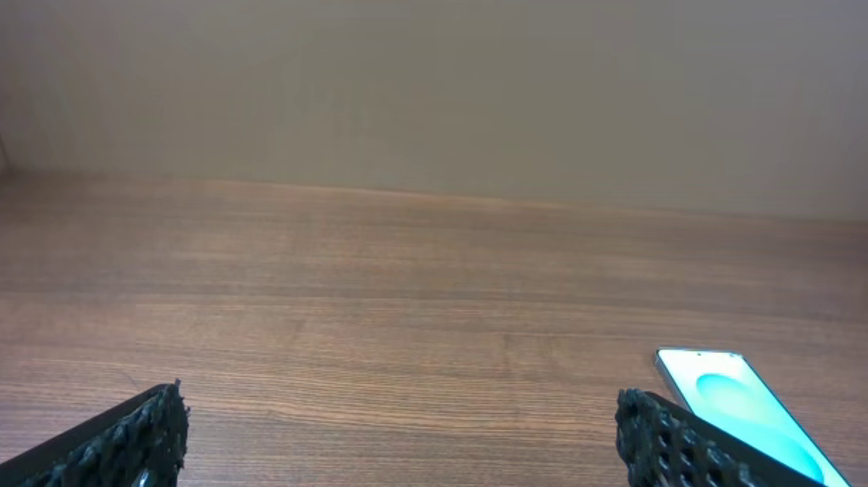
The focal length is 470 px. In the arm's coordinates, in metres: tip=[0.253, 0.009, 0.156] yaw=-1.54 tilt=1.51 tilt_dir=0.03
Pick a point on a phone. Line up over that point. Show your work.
Phone: pixel (722, 392)
Spot straight below the gripper: below the picture
Error right in the picture ≈ 0.234 m
Error up in the picture ≈ 0.172 m
Picture right, in the arm's axes = (cos(yaw), sin(yaw)) = (cos(-1.54), sin(-1.54)) = (0.031, -1.000)
Picture up, in the arm's axes = (-sin(yaw), cos(yaw)) = (1.000, 0.031)
Move = error right × picture right + error up × picture up = 0.234 × (0.031, -1.000) + 0.172 × (1.000, 0.031) = (0.179, -0.229) m
New position = tip + move = (0.253, 0.009) + (0.179, -0.229) = (0.432, -0.220) m
Distance to move = √(0.179² + (-0.229)²) = 0.291 m
Lined up already (within 0.02 m)? 0.291 ≥ 0.02, so no
